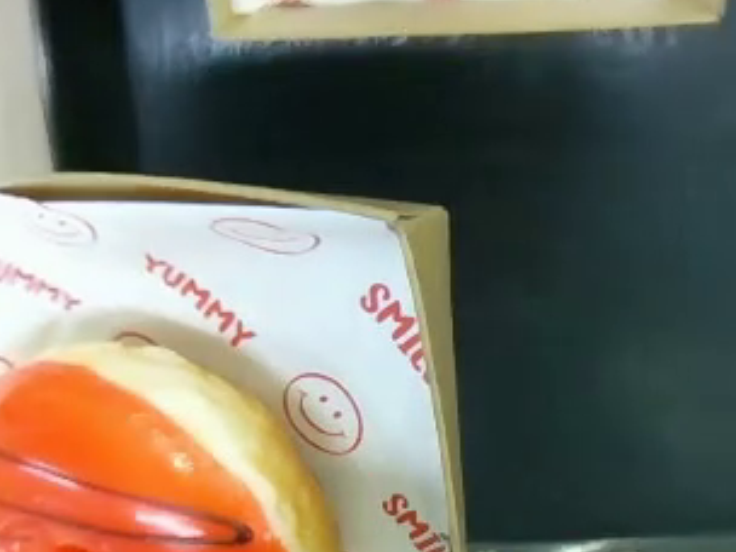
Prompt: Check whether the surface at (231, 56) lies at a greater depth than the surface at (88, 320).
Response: yes

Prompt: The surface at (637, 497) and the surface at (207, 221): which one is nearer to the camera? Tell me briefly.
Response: The surface at (207, 221), it seems.

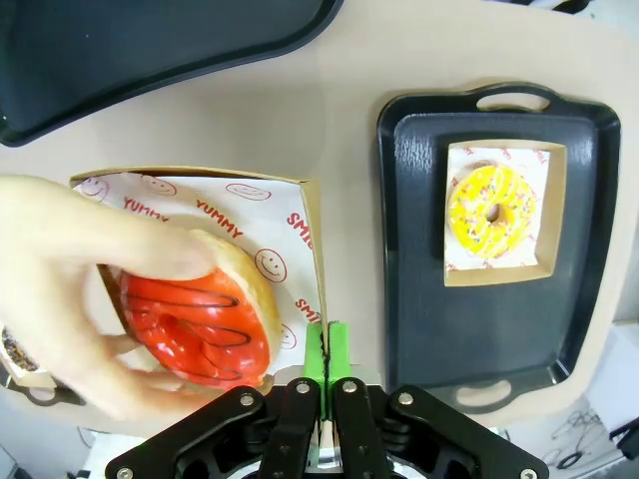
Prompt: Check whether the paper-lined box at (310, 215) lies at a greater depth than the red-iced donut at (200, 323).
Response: no

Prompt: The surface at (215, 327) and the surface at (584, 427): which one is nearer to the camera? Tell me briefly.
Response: The surface at (215, 327), it seems.

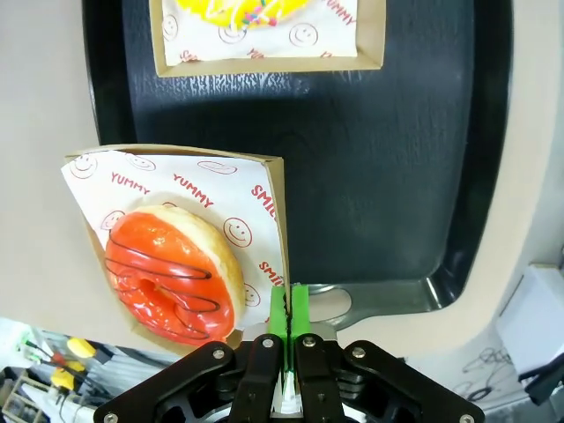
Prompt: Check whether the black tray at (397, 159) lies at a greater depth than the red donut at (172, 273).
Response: yes

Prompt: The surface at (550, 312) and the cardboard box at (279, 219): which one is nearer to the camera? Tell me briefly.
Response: The cardboard box at (279, 219), it seems.

